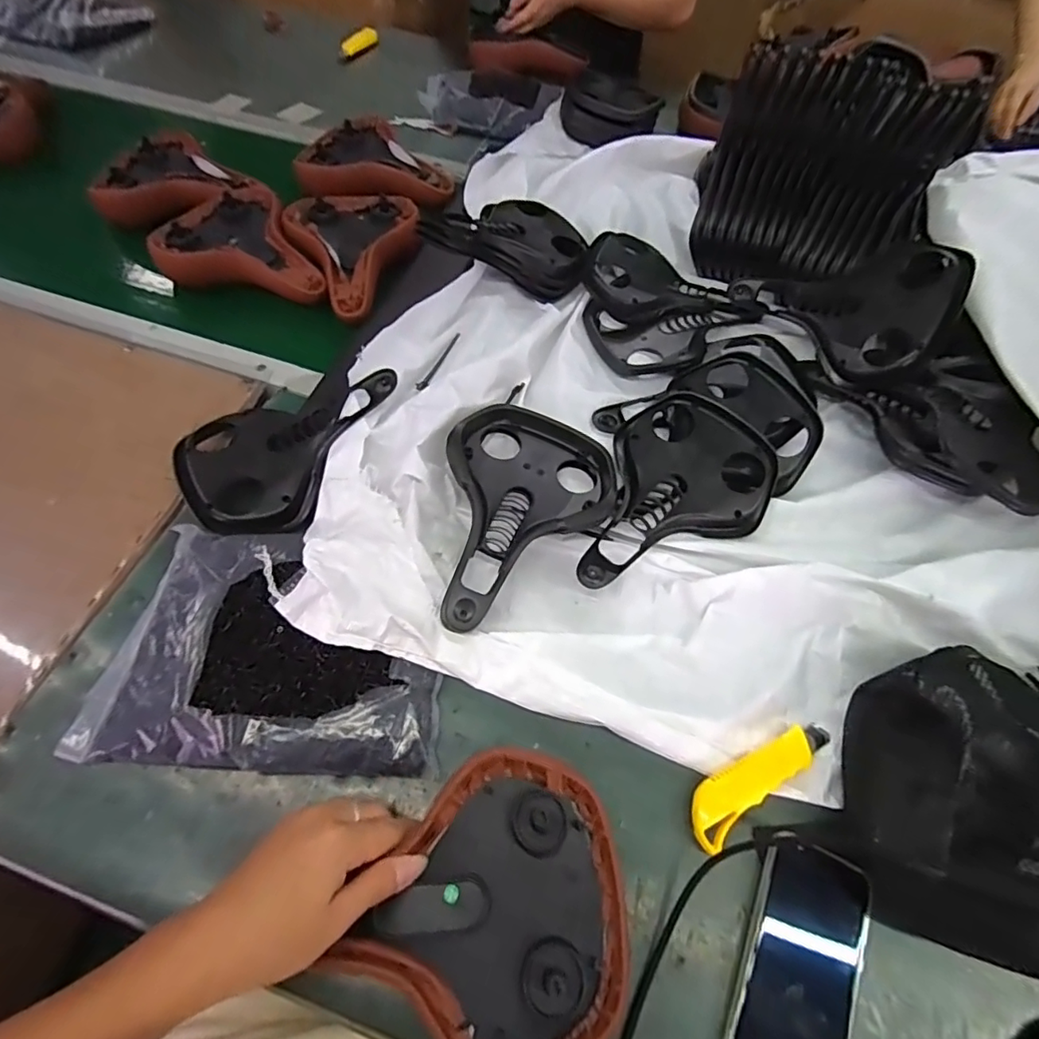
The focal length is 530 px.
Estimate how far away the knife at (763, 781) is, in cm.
45.4
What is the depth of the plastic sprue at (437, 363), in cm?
67.0
